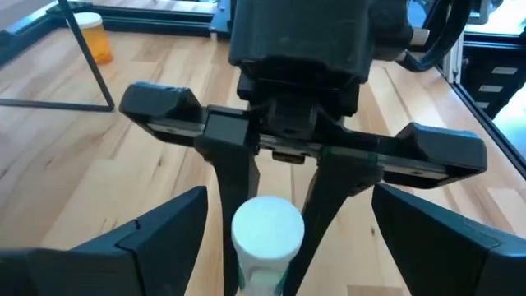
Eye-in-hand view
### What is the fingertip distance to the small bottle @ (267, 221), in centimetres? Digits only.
1.9

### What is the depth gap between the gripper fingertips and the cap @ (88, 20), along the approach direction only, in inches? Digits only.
13.2

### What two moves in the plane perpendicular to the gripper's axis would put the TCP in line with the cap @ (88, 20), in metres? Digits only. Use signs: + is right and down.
-0.274, -0.104

